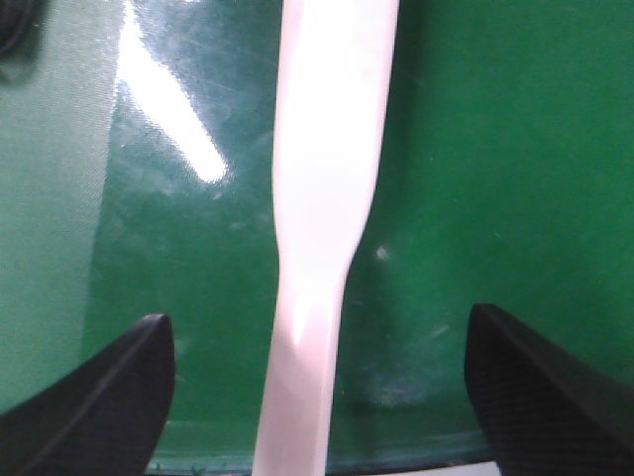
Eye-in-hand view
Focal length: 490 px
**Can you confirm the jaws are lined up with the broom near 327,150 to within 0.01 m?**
No.

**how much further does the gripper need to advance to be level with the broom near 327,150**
Roughly 7.3 cm.

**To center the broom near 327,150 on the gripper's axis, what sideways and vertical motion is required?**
Right 0.4 cm, then up 3.2 cm.

